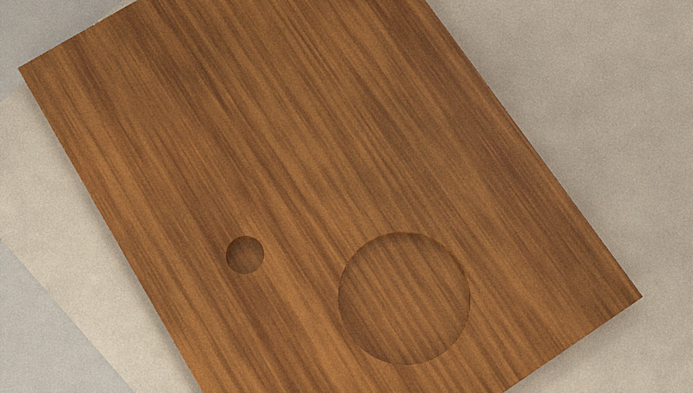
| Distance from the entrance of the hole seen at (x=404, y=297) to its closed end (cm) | 0.3 |
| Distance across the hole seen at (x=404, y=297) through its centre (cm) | 5.0 |
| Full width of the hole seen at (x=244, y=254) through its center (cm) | 1.5 |
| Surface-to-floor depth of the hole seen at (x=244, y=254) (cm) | 0.5 |
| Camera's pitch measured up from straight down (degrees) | 13 |
